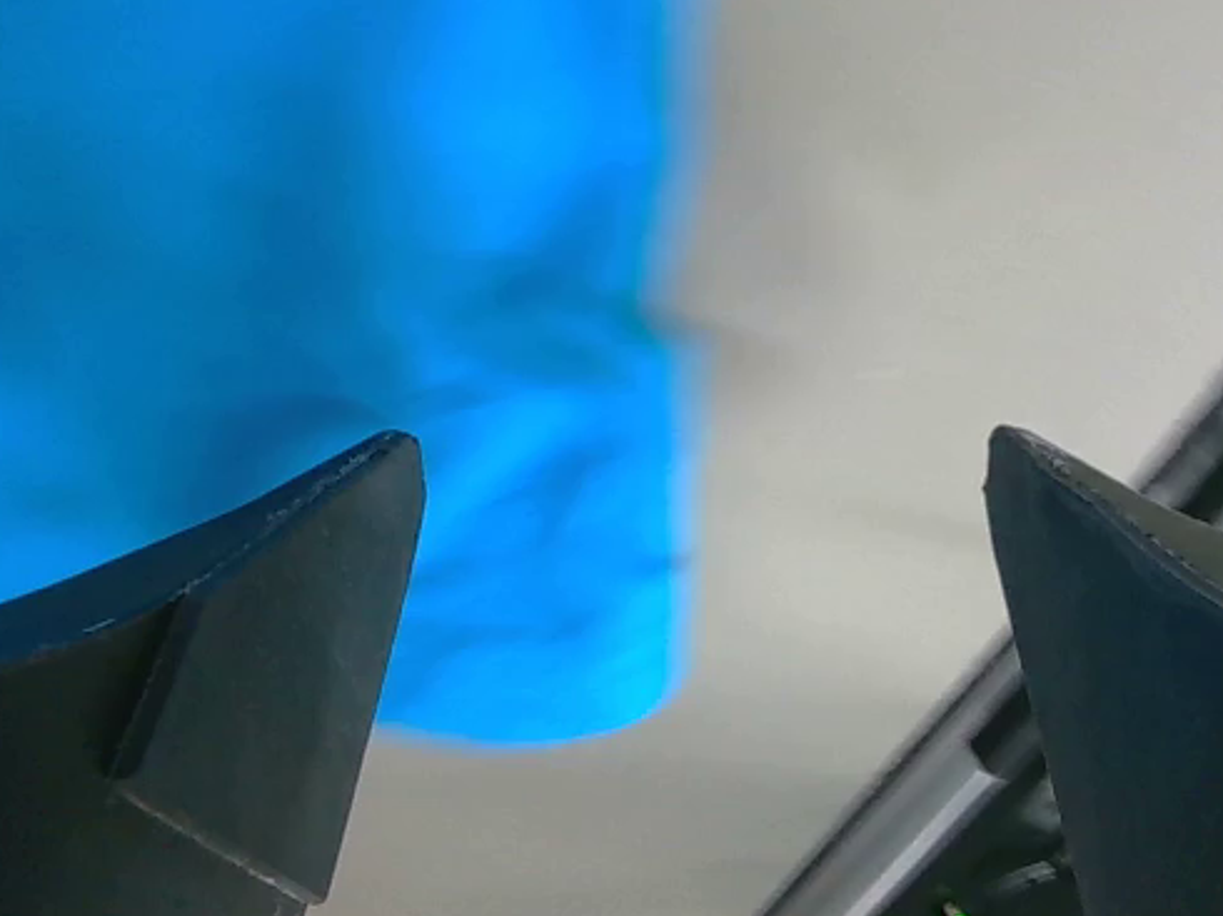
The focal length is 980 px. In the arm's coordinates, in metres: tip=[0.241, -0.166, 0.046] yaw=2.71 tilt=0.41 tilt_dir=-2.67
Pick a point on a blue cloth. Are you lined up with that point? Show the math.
Blue cloth: at (278, 143)
Going straight down, the gripper lands at: (655, 344)
Offset right in the image ≈ -0.054 m
Offset up in the image ≈ 0.046 m
Image right, in the arm's axes = (cos(yaw), sin(yaw)) = (cos(2.71), sin(2.71)) = (-0.908, 0.418)
Image up, in the arm's axes = (-sin(yaw), cos(yaw)) = (-0.418, -0.908)
Move = offset right × image right + offset up × image up = -0.054 × (-0.908, 0.418) + 0.046 × (-0.418, -0.908) = (0.030, -0.064) m
New position = tip + move = (0.241, -0.166) + (0.030, -0.064) = (0.271, -0.230) m
Length of the move = √(0.030² + (-0.064)²) = 0.071 m
Lined up (within 0.02 m)? 0.071 ≥ 0.02, so no
